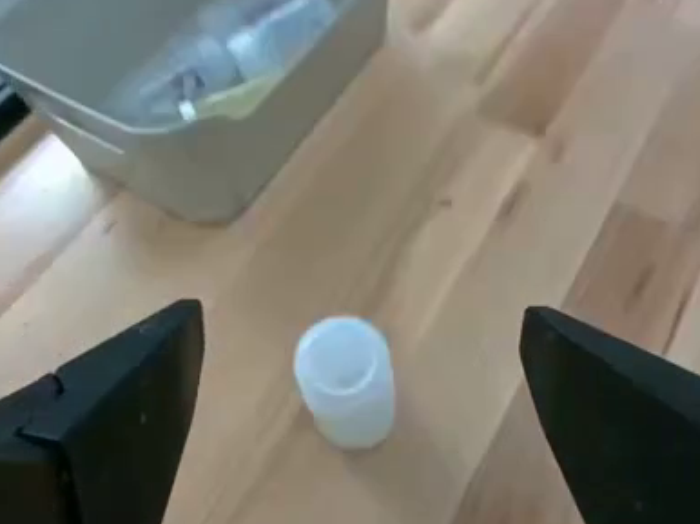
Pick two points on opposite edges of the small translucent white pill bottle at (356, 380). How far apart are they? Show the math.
Physical span: about 3.1 cm
Opposite edges: (299, 389), (392, 376)
Span in the image = sqrt((392 - 299)^2 + (389 - 376)^2) = 94 px
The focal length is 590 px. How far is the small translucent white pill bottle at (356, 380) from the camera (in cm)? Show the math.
Depth = focal length * physical span / span in the image = 590 * 3.1 / 94 = 19.5 cm
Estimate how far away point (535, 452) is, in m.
0.22
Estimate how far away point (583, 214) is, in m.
0.27
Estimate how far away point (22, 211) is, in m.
0.32
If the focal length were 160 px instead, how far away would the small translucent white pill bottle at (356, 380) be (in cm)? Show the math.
Depth = focal length * physical span / span in the image = 160 * 3.1 / 94 = 5.3 cm
